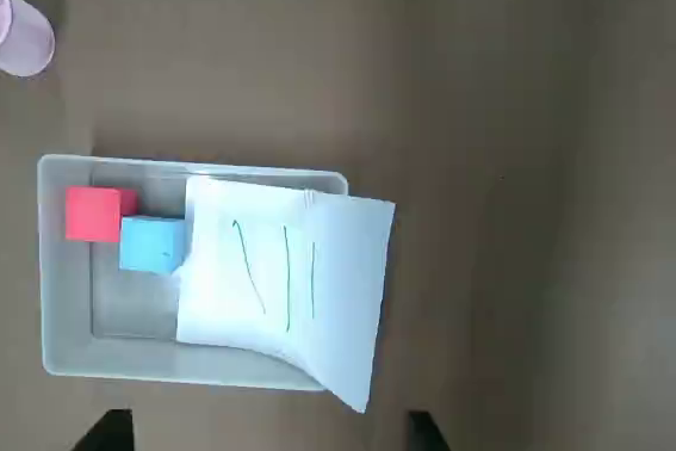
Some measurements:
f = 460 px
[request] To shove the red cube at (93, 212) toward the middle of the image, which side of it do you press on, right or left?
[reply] left
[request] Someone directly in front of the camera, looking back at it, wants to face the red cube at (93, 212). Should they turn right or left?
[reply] right
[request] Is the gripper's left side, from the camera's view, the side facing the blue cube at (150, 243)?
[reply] yes
